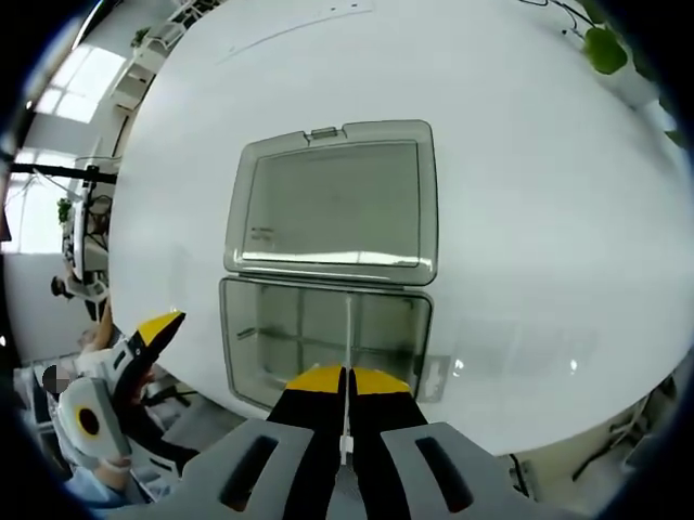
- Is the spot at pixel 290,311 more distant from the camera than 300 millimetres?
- no
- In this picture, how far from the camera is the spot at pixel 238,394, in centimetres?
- The camera is 16.8 centimetres from the spot at pixel 238,394.
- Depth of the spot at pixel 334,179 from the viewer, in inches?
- Estimated at 6.3 inches.
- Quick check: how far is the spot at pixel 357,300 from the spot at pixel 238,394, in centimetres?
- roughly 14.1 centimetres
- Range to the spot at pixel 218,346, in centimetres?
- 23.2 centimetres from the camera.
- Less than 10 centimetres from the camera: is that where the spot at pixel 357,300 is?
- no
